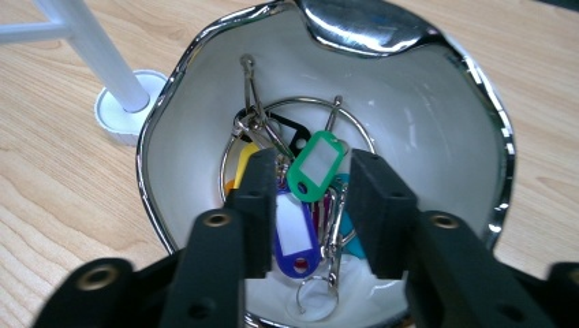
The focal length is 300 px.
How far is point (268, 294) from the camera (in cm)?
14.9
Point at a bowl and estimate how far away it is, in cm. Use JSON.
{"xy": [448, 137], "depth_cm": 10.0}
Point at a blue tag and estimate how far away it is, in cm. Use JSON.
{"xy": [294, 231], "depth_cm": 14.0}
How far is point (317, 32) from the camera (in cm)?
9.6
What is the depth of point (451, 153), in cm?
9.7
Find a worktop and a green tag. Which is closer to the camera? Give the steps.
Worktop: at (53, 185), depth ~ 20.5 cm
Green tag: at (314, 166), depth ~ 15.0 cm
Compare the depths: 15.0 < 20.5
Closer to the camera: green tag
